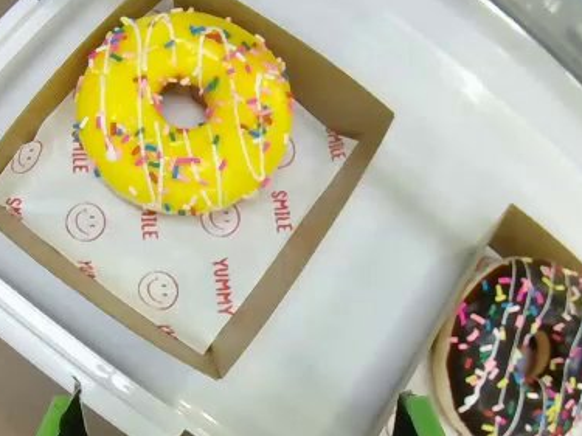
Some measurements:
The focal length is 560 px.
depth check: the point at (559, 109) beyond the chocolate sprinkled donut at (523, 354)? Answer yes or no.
Yes.
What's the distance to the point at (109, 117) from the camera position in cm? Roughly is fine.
21cm.
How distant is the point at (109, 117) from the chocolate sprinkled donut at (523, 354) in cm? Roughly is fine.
20cm.
